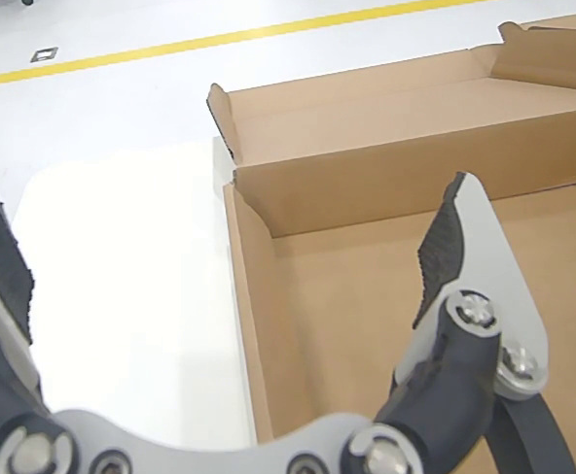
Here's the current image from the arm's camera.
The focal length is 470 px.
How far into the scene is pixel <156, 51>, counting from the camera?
1.99 m
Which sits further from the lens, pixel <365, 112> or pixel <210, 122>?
pixel <210, 122>
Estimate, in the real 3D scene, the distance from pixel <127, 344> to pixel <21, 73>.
2.19 m
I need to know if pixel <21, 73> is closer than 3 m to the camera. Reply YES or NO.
YES
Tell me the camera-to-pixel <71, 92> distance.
1.84 m
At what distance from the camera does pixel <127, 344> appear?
0.34 m
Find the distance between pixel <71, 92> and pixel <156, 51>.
0.44 m
